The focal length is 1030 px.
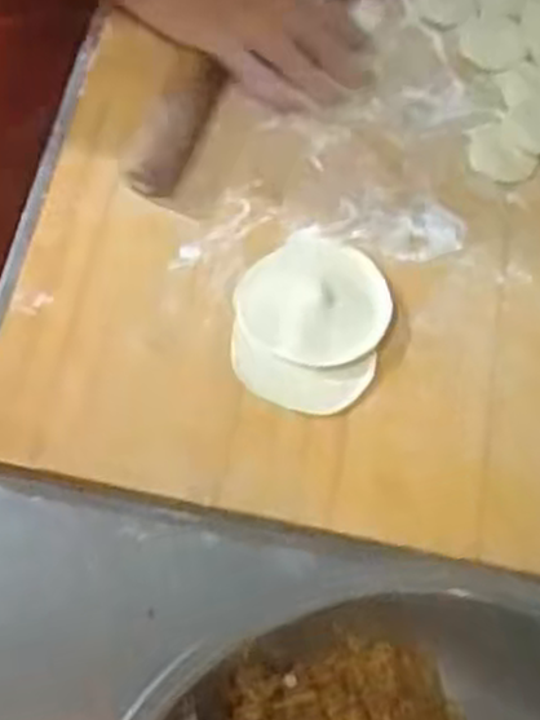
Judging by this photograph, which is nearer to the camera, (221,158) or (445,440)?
(445,440)

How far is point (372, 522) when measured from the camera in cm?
51.3

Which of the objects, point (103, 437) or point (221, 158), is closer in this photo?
point (103, 437)

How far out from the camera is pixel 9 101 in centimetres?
78.2

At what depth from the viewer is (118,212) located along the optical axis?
578mm

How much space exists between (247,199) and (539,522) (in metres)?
0.239

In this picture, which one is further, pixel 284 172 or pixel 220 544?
pixel 284 172

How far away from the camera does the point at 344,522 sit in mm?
513

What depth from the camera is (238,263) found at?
22.45 inches

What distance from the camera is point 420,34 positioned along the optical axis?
0.667 m

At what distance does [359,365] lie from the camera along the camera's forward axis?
21.58 inches

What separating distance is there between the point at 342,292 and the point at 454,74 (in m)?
0.182

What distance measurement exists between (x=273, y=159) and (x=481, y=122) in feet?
0.439

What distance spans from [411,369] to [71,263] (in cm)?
19.3

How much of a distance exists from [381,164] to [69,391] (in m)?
0.231

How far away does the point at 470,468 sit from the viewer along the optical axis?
533mm

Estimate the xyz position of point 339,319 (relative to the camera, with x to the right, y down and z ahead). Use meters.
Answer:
(0.037, -0.021, 0.560)

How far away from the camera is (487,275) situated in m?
0.585

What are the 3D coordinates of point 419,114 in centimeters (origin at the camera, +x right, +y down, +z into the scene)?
(9.1, -14.9, 63.9)

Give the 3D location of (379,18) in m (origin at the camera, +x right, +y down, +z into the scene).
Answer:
(0.069, -0.216, 0.668)

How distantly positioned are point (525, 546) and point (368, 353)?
0.128 meters
